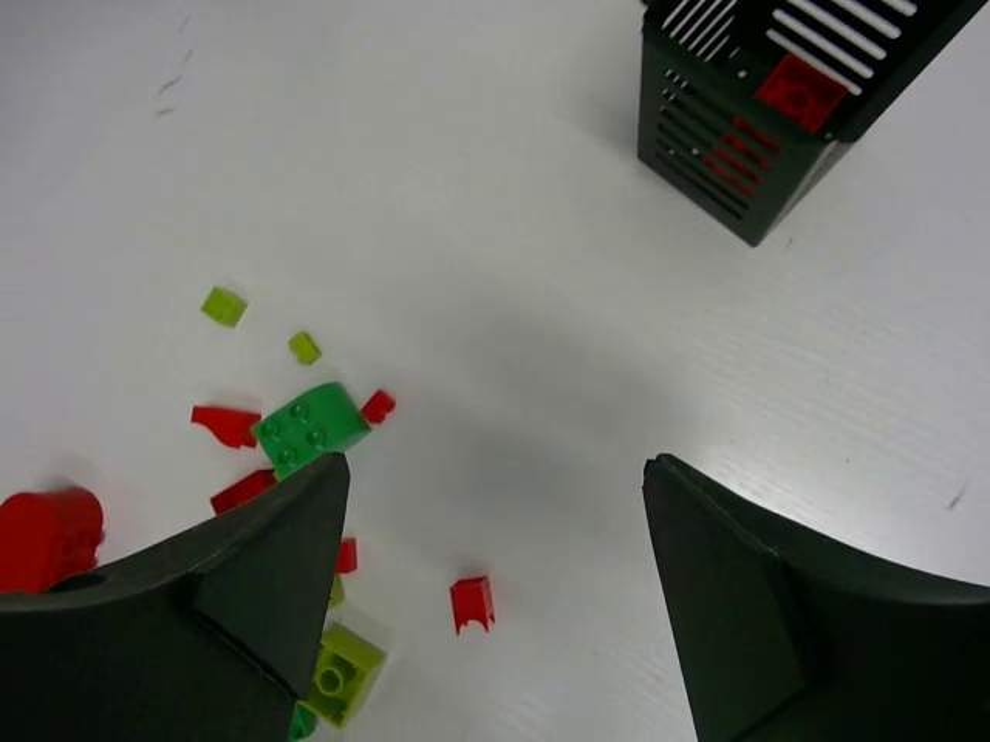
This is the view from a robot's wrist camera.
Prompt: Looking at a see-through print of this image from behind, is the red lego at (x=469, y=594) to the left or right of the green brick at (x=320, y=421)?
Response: Left

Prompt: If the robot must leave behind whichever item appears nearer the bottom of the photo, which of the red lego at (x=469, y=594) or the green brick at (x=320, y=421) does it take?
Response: The green brick

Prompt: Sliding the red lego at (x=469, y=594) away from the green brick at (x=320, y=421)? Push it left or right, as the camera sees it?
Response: Right

